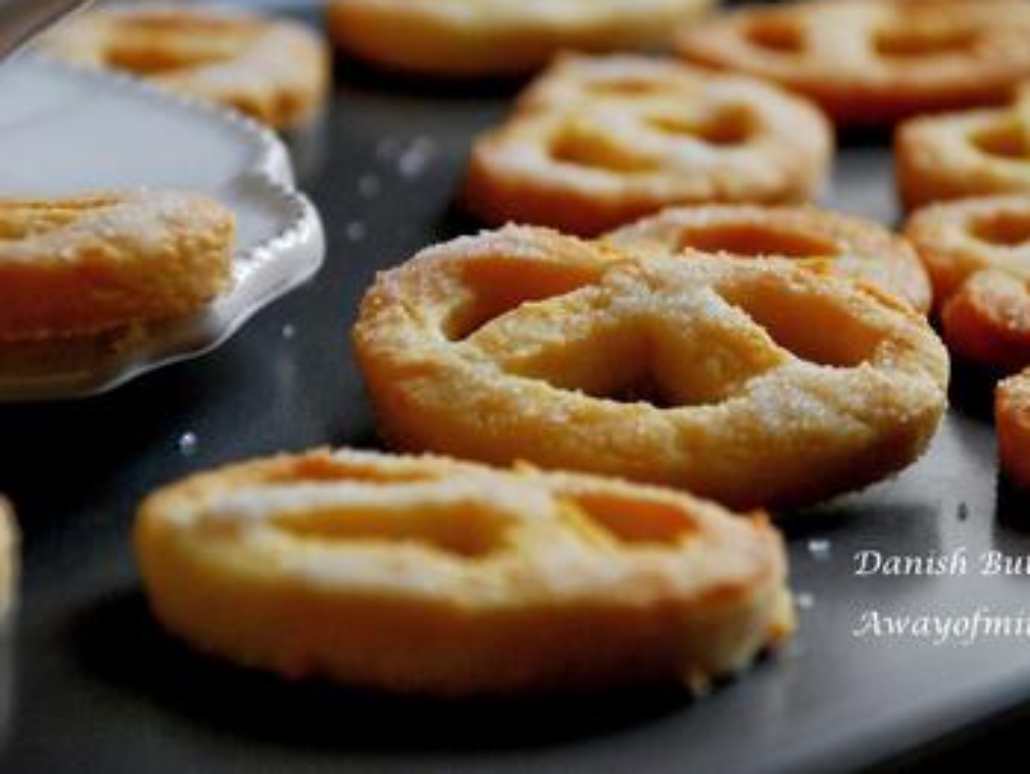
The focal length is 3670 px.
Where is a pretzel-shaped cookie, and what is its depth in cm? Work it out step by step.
Pixel: (460, 575)
Opposite edges: (136, 551), (790, 604)
Size in pixels = √((790 - 136)² + (604 - 551)²) = 656 px
Actual size ≈ 5.8 cm
Depth = focal length × actual size / size in pixels = 3670 × 5.8 / 656 = 32.4 cm
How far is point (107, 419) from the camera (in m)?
0.39
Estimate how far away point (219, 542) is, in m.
0.33
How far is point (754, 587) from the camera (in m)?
0.32
